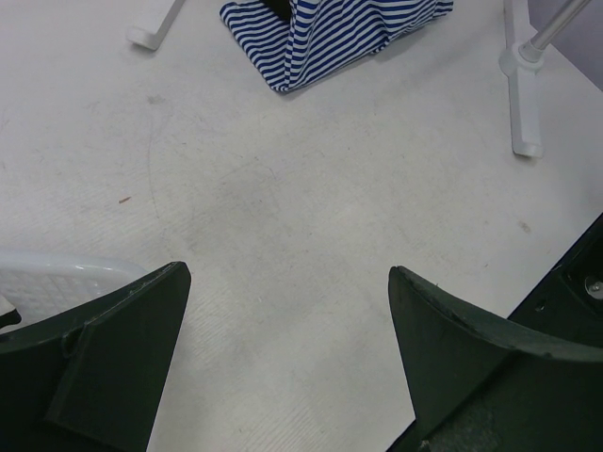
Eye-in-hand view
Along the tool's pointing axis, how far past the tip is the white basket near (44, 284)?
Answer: ~5.3 centimeters
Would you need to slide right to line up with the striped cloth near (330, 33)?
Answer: yes
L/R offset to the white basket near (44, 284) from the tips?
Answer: left by 17.9 centimeters
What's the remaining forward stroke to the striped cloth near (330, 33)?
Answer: ~37.6 centimeters
